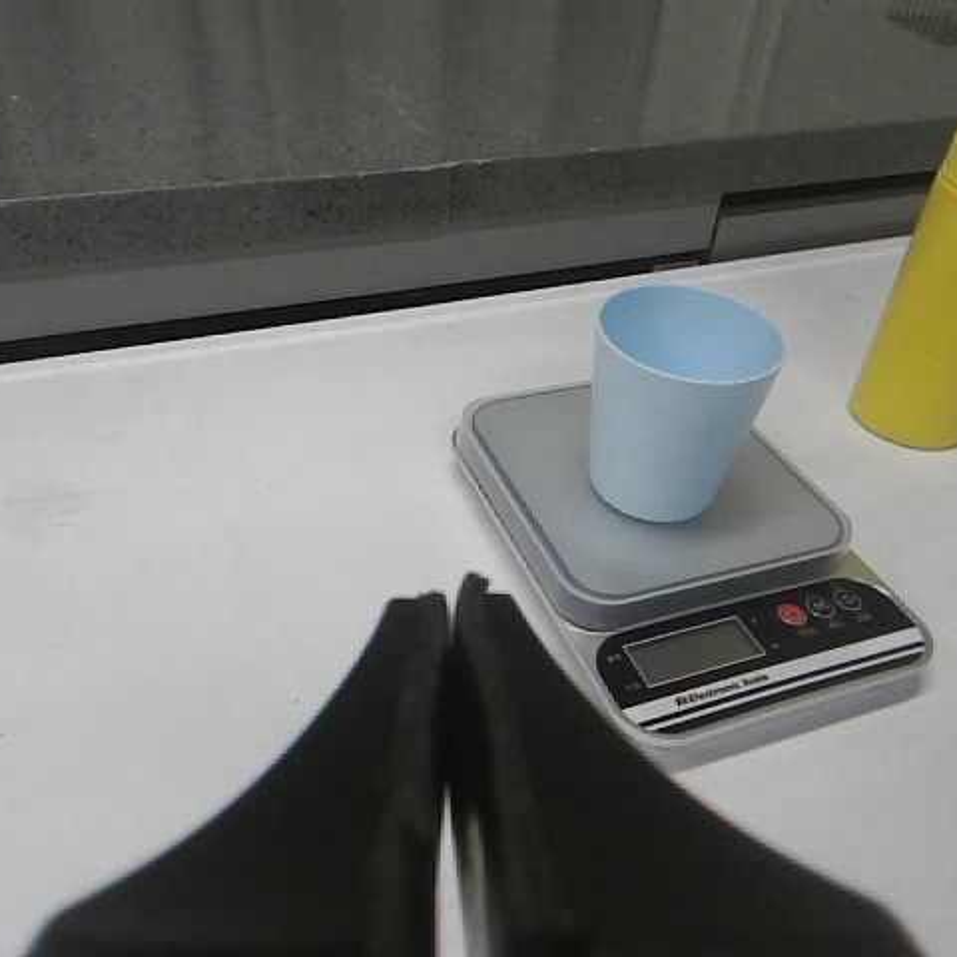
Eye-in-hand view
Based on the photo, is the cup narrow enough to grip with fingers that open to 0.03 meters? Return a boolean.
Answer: False
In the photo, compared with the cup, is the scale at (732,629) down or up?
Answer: down
